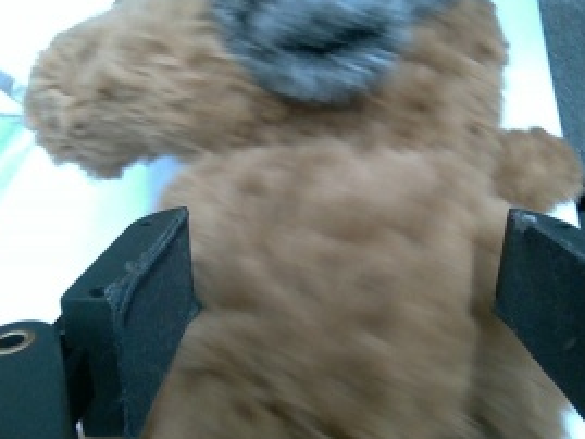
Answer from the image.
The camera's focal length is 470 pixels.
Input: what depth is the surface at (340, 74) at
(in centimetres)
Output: 13.0 cm
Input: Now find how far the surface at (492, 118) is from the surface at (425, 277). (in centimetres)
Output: 5.8 cm
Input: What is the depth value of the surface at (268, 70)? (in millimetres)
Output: 134 mm
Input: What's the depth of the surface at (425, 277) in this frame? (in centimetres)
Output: 11.7 cm
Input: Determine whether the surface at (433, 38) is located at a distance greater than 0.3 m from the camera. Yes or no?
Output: no
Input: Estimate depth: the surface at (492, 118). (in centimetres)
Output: 14.1 cm
